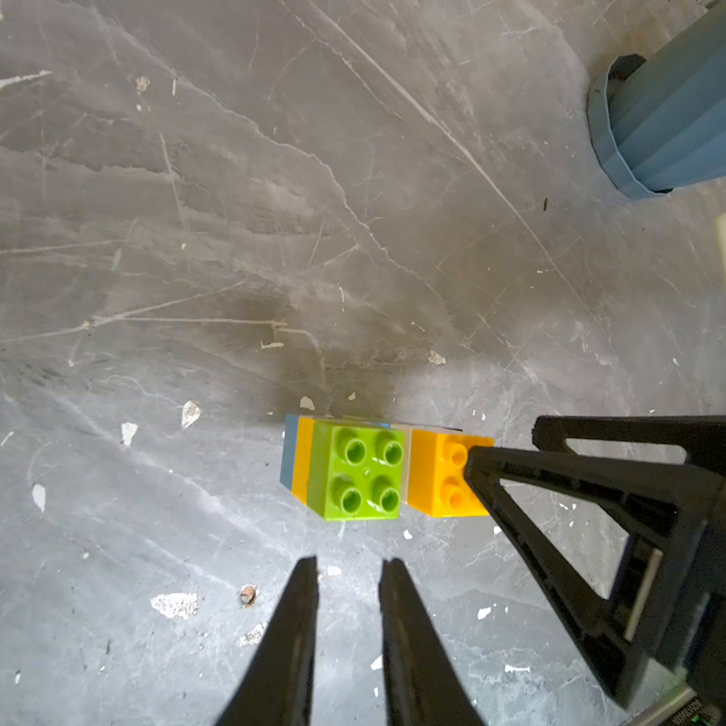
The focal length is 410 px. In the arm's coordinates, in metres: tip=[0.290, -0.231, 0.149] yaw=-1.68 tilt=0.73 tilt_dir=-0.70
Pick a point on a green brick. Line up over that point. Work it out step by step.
Green brick: pixel (356, 470)
Spot straight below the gripper: (229, 482)
Gap right in the picture ≈ 0.035 m
Gap up in the picture ≈ 0.013 m
Picture right, in the arm's axes = (cos(yaw), sin(yaw)) = (cos(-1.68), sin(-1.68)) = (-0.109, -0.994)
Picture up, in the arm's axes = (-sin(yaw), cos(yaw)) = (0.994, -0.109)
Move = gap right × picture right + gap up × picture up = 0.035 × (-0.109, -0.994) + 0.013 × (0.994, -0.109) = (0.009, -0.036) m
Target = tip + move = (0.290, -0.231) + (0.009, -0.036) = (0.299, -0.267) m
Distance to move = √(0.009² + (-0.036)²) = 0.037 m
Lined up before moving (within 0.02 m)? 0.037 ≥ 0.02, so no
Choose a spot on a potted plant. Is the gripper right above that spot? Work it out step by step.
Potted plant: pixel (690, 112)
Spot straight below the gripper: (229, 482)
Gap right in the picture ≈ 0.343 m
Gap up in the picture ≈ 0.256 m
Picture right, in the arm's axes = (cos(yaw), sin(yaw)) = (cos(-1.68), sin(-1.68)) = (-0.109, -0.994)
Picture up, in the arm's axes = (-sin(yaw), cos(yaw)) = (0.994, -0.109)
Move = gap right × picture right + gap up × picture up = 0.343 × (-0.109, -0.994) + 0.256 × (0.994, -0.109) = (0.217, -0.369) m
Target = tip + move = (0.290, -0.231) + (0.217, -0.369) = (0.507, -0.600) m
Distance to move = √(0.217² + (-0.369)²) = 0.428 m
Lined up (within 0.02 m)? 0.428 ≥ 0.02, so no
